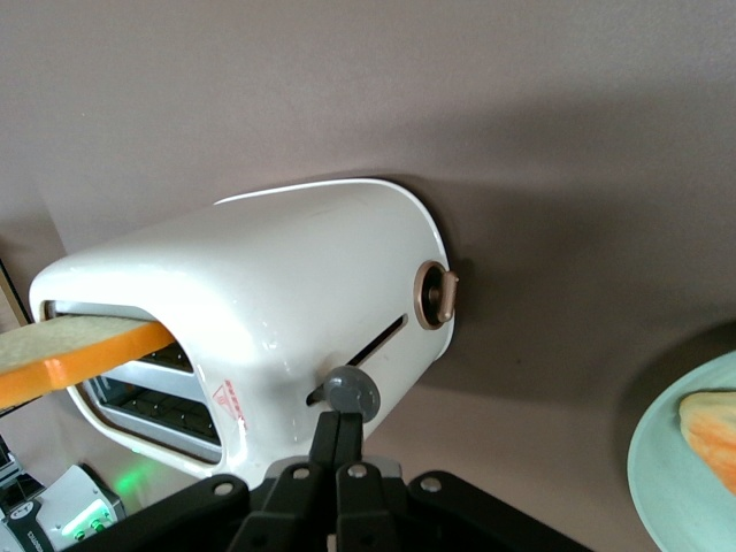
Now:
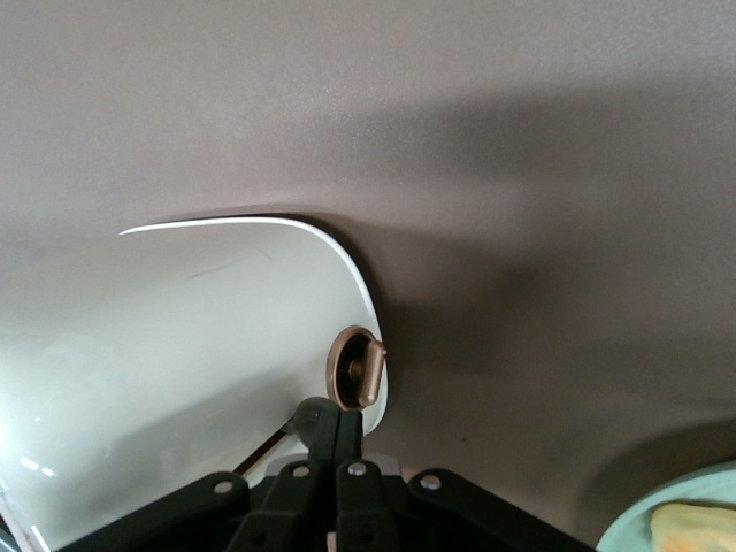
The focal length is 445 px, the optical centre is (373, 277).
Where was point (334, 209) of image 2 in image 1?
[407, 171]
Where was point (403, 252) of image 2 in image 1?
[467, 202]
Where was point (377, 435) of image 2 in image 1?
[441, 365]
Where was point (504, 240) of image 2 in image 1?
[554, 186]
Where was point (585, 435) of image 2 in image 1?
[623, 345]
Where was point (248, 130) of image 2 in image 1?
[333, 108]
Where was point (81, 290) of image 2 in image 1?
[235, 226]
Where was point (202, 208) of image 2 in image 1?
[287, 178]
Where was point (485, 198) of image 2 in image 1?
[538, 152]
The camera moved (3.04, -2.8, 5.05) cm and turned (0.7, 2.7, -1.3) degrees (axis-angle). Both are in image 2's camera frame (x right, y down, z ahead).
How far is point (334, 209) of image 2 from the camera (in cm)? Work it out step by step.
Match in image 1: (407, 171)
Lens distortion: small
Without the rotation = (407, 171) rotated by (-0.7, -2.7, 1.3) degrees = (388, 178)
Shift in x = 388 - 334 = 54 px
Pixels from centre = 388 - 373 = 15 px
Depth = (focal length × move right - pixels from centre × move ahead) / shift = (445 × 3.04 - 15 × 5.05) / 54 = (1352.8 - 75.75) / 54 = 1277.05 / 54 = 23.6 cm
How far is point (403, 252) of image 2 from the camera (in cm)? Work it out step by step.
Match in image 1: (467, 202)
Lens distortion: small
Without the rotation = (467, 202) rotated by (-0.7, -2.7, 1.3) degrees = (447, 210)
Shift in x = 447 - 403 = 44 px
Pixels from centre = 447 - 373 = 74 px
Depth = (focal length × move right - pixels from centre × move ahead) / shift = (445 × 3.04 - 74 × 5.05) / 44 = (1352.8 - 373.7) / 44 = 979.1 / 44 = 22.3 cm
